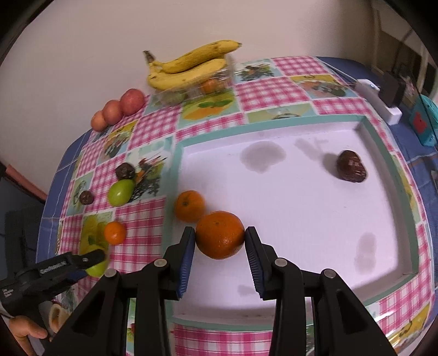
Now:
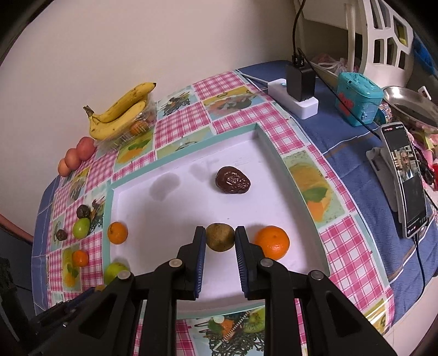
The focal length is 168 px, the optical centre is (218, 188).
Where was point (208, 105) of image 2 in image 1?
[298, 82]
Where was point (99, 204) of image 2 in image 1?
[151, 165]
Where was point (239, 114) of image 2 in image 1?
[338, 101]
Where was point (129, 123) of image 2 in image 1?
[204, 78]
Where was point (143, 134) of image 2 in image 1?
[218, 94]
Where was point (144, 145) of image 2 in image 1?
[225, 105]
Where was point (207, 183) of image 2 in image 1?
[319, 163]
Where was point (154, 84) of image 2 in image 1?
[238, 44]
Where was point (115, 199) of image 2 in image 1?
[183, 160]
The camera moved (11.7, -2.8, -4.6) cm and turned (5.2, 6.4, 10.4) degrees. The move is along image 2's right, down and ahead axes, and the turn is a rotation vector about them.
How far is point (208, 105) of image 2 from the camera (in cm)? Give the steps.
Same point in image 1: (298, 82)
Lens distortion: too large to triangulate
Depth by eye: about 34.8 cm
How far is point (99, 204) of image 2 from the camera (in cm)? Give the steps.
Same point in image 1: (151, 165)
Lens distortion: too large to triangulate
Depth by eye: about 30.6 cm
